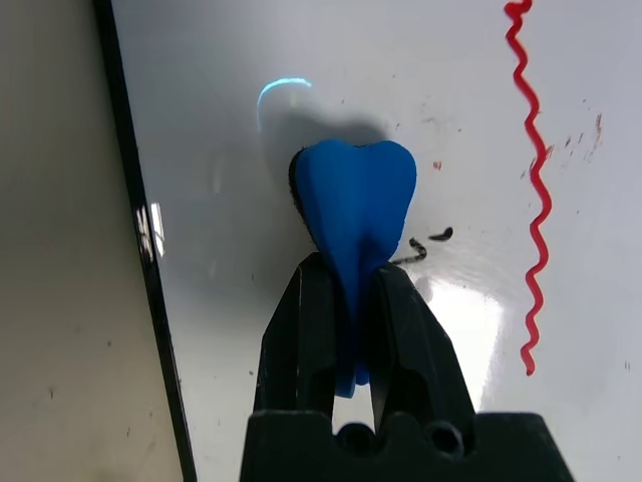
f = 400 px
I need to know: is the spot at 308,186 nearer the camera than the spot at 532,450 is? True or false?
False.

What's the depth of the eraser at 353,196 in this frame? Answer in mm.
110 millimetres.

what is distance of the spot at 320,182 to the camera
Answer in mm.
108 millimetres.

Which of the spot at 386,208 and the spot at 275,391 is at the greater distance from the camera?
The spot at 386,208.

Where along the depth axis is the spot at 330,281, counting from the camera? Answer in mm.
104 millimetres.

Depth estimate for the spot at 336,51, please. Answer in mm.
122 millimetres.

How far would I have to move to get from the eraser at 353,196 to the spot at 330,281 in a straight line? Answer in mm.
25 millimetres.

